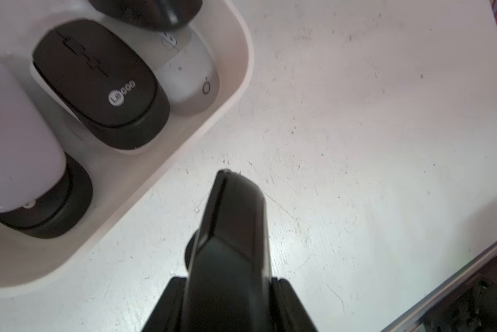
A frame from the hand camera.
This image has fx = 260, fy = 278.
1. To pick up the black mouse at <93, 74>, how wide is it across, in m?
0.060 m
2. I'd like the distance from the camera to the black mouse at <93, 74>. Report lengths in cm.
18.0 cm
